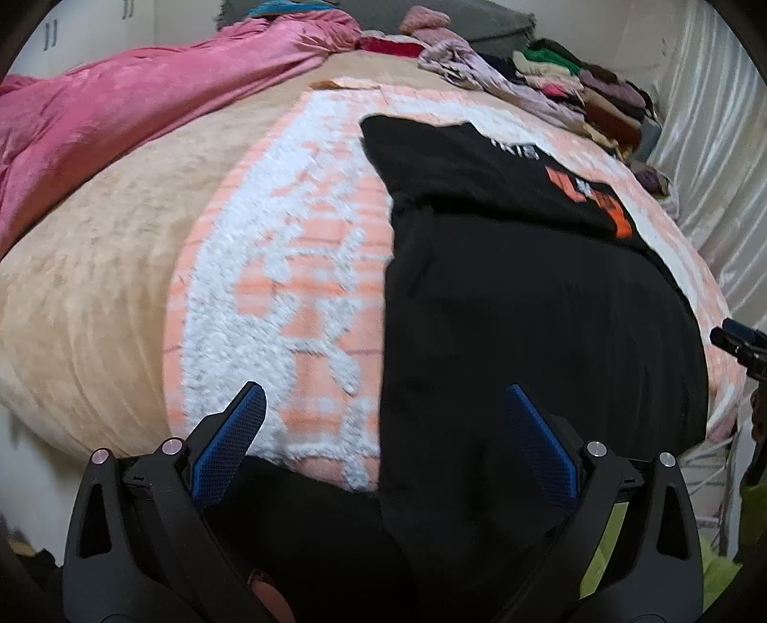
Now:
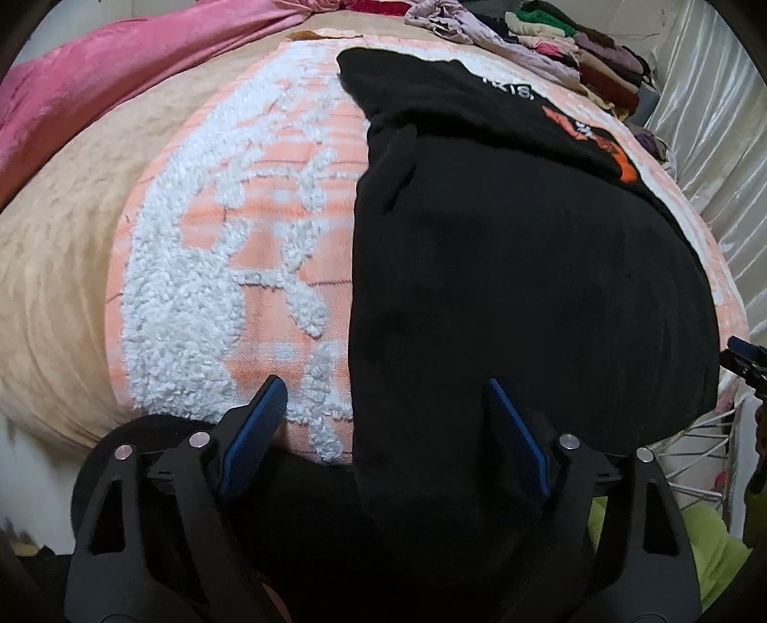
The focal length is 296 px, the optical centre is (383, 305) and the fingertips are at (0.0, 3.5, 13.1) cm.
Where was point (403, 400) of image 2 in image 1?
[418, 443]
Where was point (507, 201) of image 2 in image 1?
[507, 280]
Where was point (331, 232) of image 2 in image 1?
[364, 310]
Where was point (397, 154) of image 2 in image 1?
[417, 241]
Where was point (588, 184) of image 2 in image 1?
[583, 249]
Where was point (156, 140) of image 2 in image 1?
[196, 195]
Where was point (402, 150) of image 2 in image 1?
[422, 235]
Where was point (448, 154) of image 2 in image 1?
[459, 235]
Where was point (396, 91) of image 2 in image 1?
[414, 168]
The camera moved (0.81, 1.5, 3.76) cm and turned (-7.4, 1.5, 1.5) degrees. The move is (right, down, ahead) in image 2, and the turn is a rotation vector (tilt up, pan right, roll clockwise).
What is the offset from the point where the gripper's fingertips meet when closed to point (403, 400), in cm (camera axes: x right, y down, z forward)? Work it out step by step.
Match in image 1: (418, 443)
Lens distortion: too large to triangulate
Estimated depth ≈ 10.5 cm
Right of the camera = (x - centre x) * depth / focal length = (403 - 383) * 10.5 / 296 = 0.7 cm
Down from the camera = (y - centre y) * depth / focal length = (400 - 305) * 10.5 / 296 = 3.4 cm
Offset = (right, down, depth) - fingertips = (0.7, 3.4, 10.5) - (0.0, 3.5, 13.1) = (0.7, -0.1, -2.6) cm
If I closed now, would that point be between the fingertips? yes
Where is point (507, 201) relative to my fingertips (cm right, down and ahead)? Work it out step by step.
Match in image 1: (507, 280)
Lens distortion: too large to triangulate
Estimated depth ≈ 14.9 cm
Right of the camera ≈ 7.0 cm
Down from the camera ≈ -5.8 cm
Offset = (right, down, depth) - fingertips = (7.0, -5.8, 14.9) - (0.0, 3.5, 13.1) = (7.0, -9.3, 1.8) cm
If I closed now, would that point be between the fingertips? no
